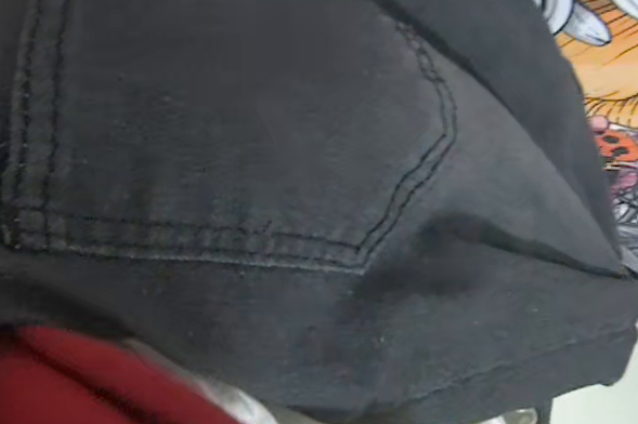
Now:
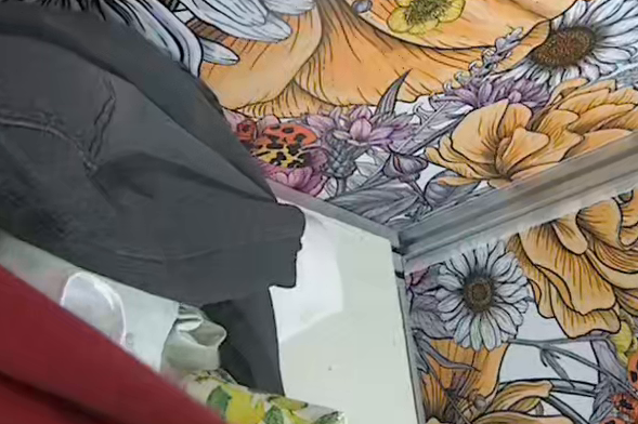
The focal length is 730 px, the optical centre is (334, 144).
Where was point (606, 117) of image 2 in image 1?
out of view
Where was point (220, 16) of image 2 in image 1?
out of view
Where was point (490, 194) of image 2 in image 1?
out of view
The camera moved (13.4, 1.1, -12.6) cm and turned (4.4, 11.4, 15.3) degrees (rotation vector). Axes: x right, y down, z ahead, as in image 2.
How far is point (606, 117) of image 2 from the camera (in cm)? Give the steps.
In image 1: out of view, so can't triangulate
Estimated depth ≈ 72.3 cm
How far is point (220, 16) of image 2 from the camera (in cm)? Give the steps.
In image 1: out of view, so can't triangulate
Estimated depth ≈ 53.3 cm
